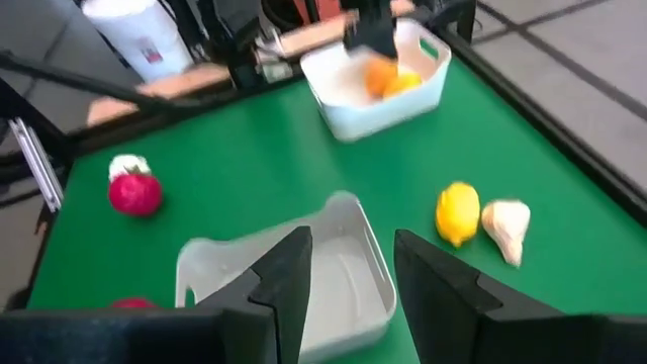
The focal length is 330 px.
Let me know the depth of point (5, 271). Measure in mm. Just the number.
479
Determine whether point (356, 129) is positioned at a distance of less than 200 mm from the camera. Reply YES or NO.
NO
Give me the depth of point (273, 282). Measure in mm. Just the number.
68
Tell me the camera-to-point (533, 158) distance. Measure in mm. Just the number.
420
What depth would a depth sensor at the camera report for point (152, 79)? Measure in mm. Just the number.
2241
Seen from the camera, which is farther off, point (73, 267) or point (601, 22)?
point (601, 22)
